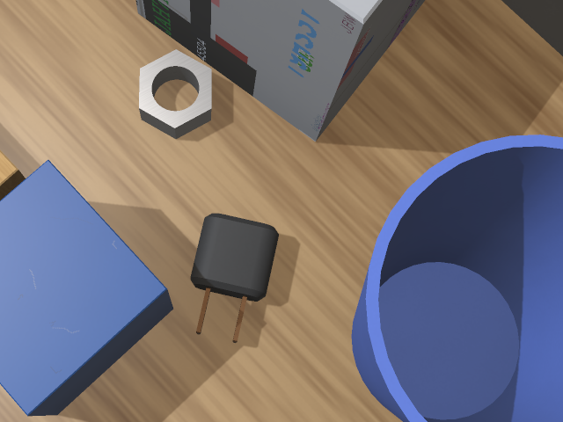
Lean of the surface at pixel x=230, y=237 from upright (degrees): 90°
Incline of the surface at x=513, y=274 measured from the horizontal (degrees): 83°
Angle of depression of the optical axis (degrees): 77°
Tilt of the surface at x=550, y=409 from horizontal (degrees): 83°
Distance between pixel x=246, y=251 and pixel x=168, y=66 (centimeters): 7 cm
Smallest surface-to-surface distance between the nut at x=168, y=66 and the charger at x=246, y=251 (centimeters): 3 cm
